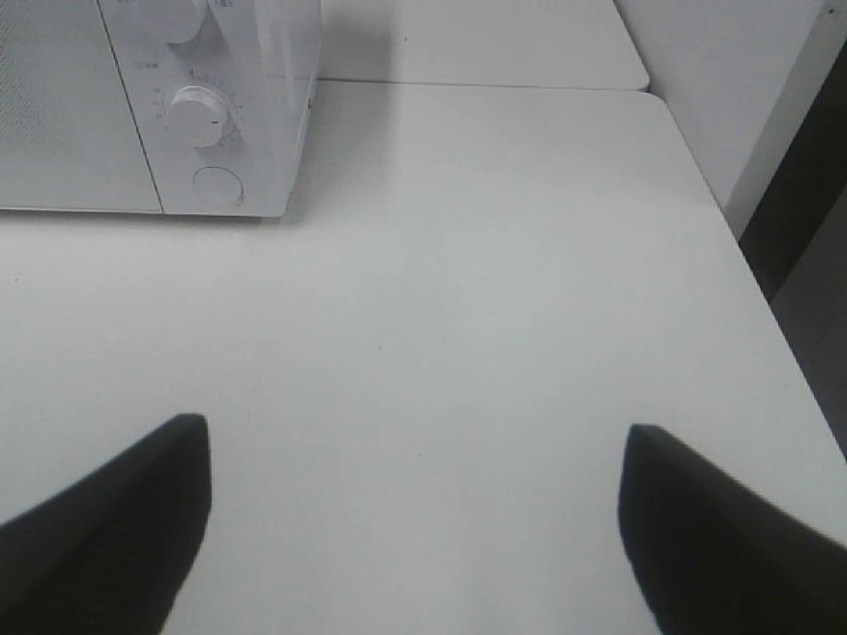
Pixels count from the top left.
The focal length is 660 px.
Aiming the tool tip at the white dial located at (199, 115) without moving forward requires 14.0 cm left and 2.5 cm up.
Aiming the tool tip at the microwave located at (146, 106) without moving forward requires 17.8 cm left and 3.0 cm up.
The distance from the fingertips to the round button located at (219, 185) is 41.8 cm.
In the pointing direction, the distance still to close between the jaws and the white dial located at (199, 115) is 34.9 cm.
